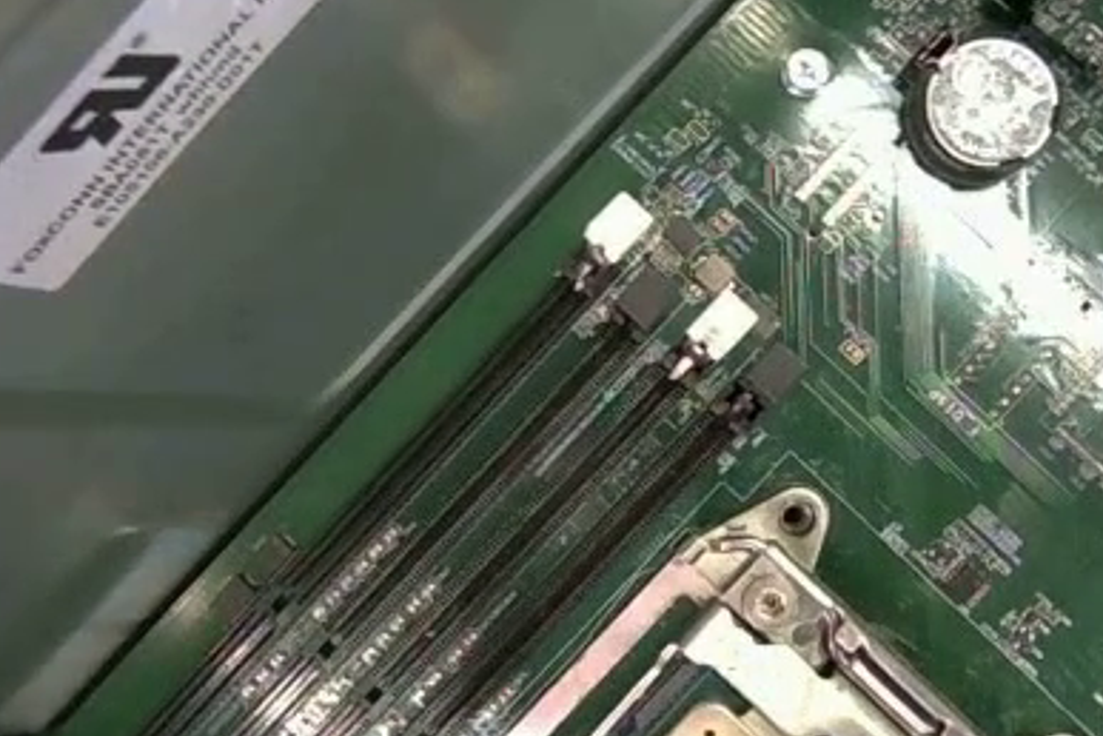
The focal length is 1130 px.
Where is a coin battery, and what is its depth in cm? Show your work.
Location: (993, 95)
Edge pixels: (902, 112), (1055, 112)
Size in pixels = 1055 − 902 = 153 px
Physical size ≈ 2.3 cm
Depth = focal length × physical size ÷ size in pixels = 1130 × 2.3 ÷ 153 = 17.0 cm
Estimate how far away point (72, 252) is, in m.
0.080
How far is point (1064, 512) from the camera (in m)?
0.176
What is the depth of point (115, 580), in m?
0.169
